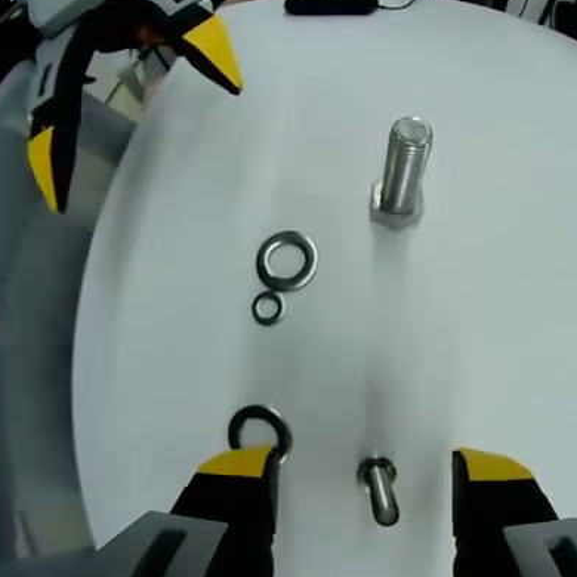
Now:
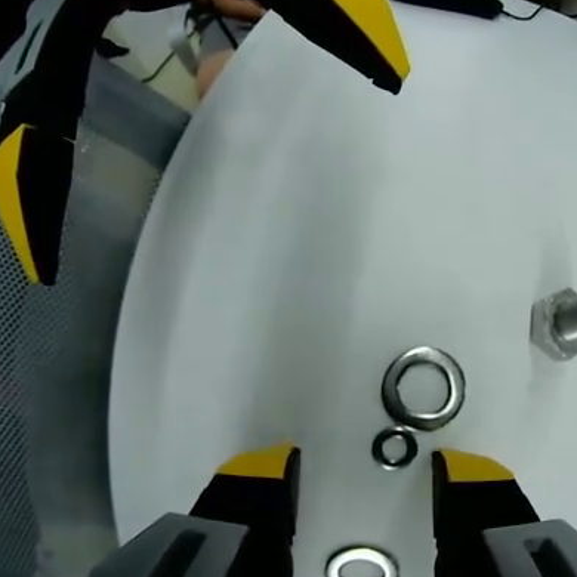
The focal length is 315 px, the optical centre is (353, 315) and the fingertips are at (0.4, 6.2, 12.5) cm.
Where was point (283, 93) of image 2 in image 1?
[201, 96]
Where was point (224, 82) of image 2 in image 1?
[162, 93]
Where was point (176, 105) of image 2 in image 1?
[127, 118]
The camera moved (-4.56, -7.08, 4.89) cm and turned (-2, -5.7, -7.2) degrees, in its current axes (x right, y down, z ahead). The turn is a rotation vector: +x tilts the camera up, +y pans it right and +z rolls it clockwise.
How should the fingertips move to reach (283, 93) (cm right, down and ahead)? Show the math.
Match in image 1: (201, 96)
Lens distortion: too large to triangulate
Depth by eye ~ 16.4 cm
Right of the camera ~ -4.5 cm
Down from the camera ~ -14.5 cm
Offset = (right, down, depth) - fingertips = (-4.5, -14.5, 16.4) - (0.4, 6.2, 12.5) = (-4.9, -20.7, 3.9) cm
Would closing now pinch that exact spot? no
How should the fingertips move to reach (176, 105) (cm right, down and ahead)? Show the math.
Match in image 1: (127, 118)
Lens distortion: too large to triangulate
Depth by eye ~ 15.8 cm
Right of the camera ~ -12.4 cm
Down from the camera ~ -14.8 cm
Offset = (right, down, depth) - fingertips = (-12.4, -14.8, 15.8) - (0.4, 6.2, 12.5) = (-12.8, -21.0, 3.3) cm
Would closing now pinch that exact spot? no
